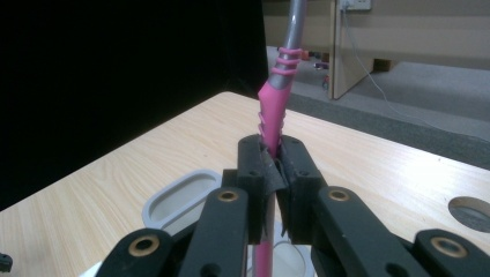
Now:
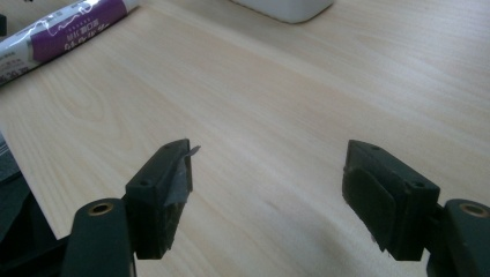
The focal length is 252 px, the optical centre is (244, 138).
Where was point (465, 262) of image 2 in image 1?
on the gripper
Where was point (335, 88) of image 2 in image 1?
out of view
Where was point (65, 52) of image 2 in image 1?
out of view
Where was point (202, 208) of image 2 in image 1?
out of view
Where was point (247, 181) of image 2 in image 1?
out of view
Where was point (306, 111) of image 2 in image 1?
out of view
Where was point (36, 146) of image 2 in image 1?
out of view
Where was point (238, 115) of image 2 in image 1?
out of view
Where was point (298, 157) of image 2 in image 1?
out of view
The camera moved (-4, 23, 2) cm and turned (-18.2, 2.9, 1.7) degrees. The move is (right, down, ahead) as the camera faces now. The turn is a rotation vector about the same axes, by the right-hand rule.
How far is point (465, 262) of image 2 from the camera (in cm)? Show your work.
Match in image 1: it moves with the camera, so can't triangulate
Depth ≈ 5.1 cm
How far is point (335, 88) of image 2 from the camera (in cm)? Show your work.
Match in image 1: out of view, so can't triangulate
Depth ≈ 18.1 cm
